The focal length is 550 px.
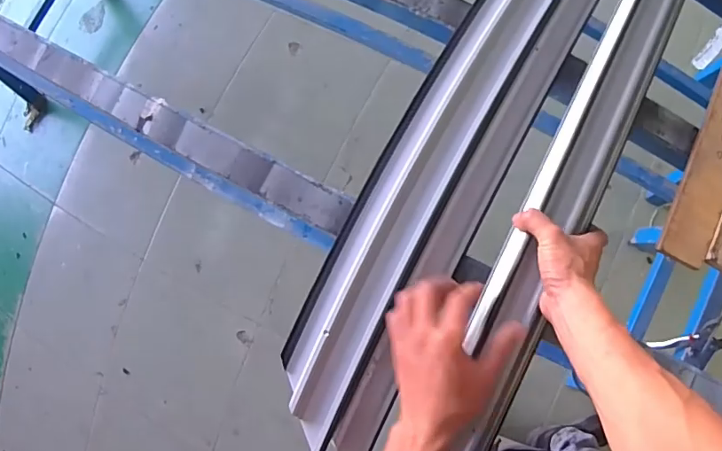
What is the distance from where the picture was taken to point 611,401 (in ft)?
1.339

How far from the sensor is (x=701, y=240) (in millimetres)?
577

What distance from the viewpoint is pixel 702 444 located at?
323mm

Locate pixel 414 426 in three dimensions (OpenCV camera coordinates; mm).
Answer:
(43, 181, 472)

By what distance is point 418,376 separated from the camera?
1.583 ft

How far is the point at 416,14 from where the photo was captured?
670mm

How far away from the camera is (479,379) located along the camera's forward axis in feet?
1.564

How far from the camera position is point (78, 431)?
4.752 feet

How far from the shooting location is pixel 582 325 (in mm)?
465

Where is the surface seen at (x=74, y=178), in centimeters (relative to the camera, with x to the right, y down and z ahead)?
(-92.7, -15.5, 155.7)

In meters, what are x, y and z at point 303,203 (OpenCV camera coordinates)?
(-0.070, -0.027, 0.653)

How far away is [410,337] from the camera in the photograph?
0.498 metres
